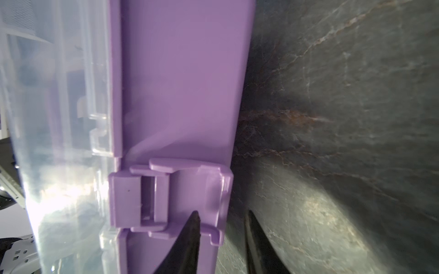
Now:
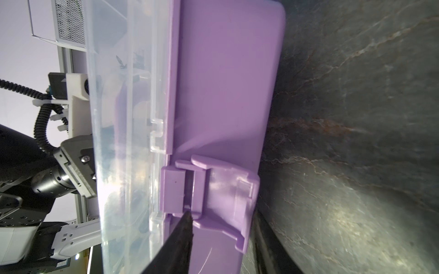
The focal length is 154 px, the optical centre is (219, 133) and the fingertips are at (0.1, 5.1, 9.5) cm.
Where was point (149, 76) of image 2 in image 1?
[82, 60]
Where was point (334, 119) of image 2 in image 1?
[299, 109]
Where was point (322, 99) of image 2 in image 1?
[288, 89]
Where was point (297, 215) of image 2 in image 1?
[268, 208]
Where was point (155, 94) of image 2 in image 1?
[93, 83]
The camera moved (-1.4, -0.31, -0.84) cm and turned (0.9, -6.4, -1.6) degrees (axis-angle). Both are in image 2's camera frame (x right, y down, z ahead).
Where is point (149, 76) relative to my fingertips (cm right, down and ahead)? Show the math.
In image 1: (82, 60)
Lens distortion: small
Corrected for the turn = (82, 60) rotated by (-0.9, 6.4, 1.6) degrees = (113, 66)
Shift in x = 113 - 149 = -36 px
Pixels from centre = 113 - 219 = -106 px
Depth = (focal length * move right - pixels from centre * move ahead) / shift = (154 * (-1.4) - (-106) * (-0.84)) / (-36) = (-215.6 - 89.04) / (-36) = -304.64 / (-36) = 8.5 cm
Right of the camera: about -3.9 cm
Down from the camera: about -2.9 cm
From the fingertips = (right, down, depth) - fingertips = (-3.9, -2.9, 8.5) - (0.1, 5.1, 9.5) = (-4.0, -8.0, -1.0) cm
Between the fingers? no
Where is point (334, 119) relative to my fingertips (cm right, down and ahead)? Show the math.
In image 1: (299, 109)
Lens distortion: small
Corrected for the turn = (299, 109) rotated by (-0.9, 6.4, 1.6) degrees = (323, 113)
Shift in x = 323 - 334 = -11 px
Pixels from centre = 323 - 219 = 104 px
Depth = (focal length * move right - pixels from centre * move ahead) / shift = (154 * (-1.4) - 104 * (-0.84)) / (-11) = (-215.6 - (-87.36)) / (-11) = -128.24 / (-11) = 11.7 cm
Right of the camera = (x - centre x) * depth / focal length = (334 - 219) * 11.7 / 154 = 8.7 cm
Down from the camera = (y - centre y) * depth / focal length = (119 - 133) * 11.7 / 154 = -1.1 cm
From the fingertips = (right, down, depth) - fingertips = (8.7, -1.1, 11.7) - (0.1, 5.1, 9.5) = (8.6, -6.2, 2.2) cm
Between the fingers? no
